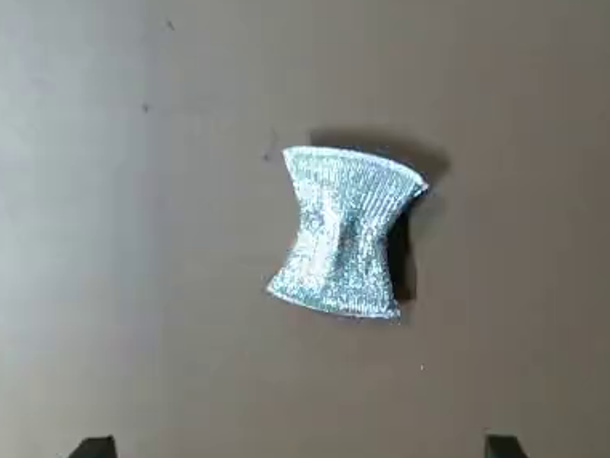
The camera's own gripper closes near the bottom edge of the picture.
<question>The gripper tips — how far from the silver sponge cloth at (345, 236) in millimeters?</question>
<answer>264 mm</answer>
